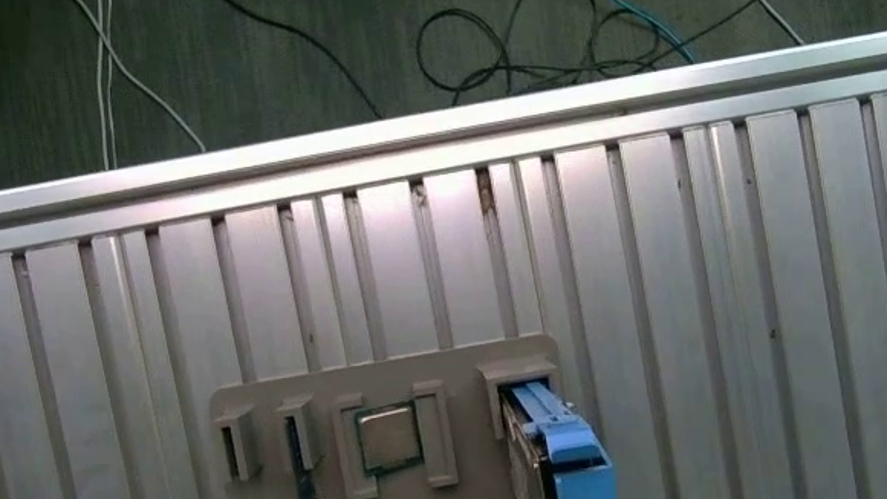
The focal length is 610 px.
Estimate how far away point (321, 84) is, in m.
1.181
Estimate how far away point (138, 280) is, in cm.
36.0
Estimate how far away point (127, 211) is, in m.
0.357
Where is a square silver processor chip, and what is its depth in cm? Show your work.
Pixel: (390, 446)
Edges: (383, 408), (394, 468)
Size in the image = √((394 - 383)² + (468 - 408)²) = 61 px
Physical size ≈ 3.6 cm
Distance = focal length × physical size / size in the image = 610 × 3.6 / 61 = 36.0 cm
